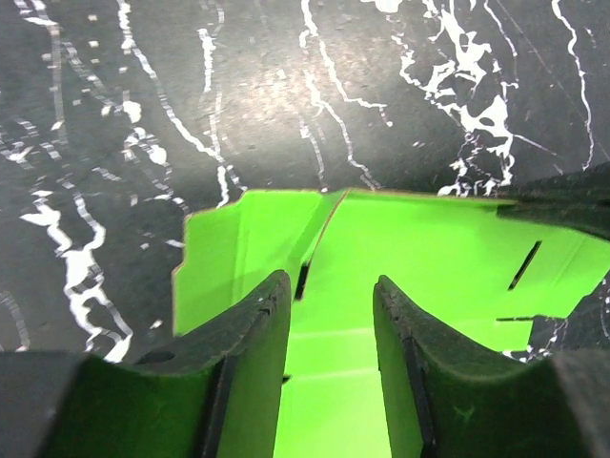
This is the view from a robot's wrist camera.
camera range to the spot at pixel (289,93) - 7.9 inches
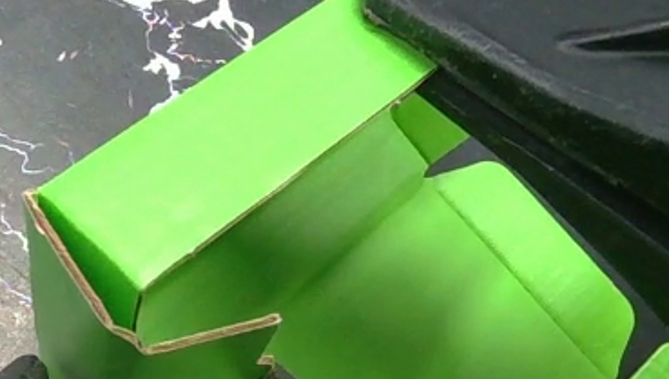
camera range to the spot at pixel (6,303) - 6.8 inches
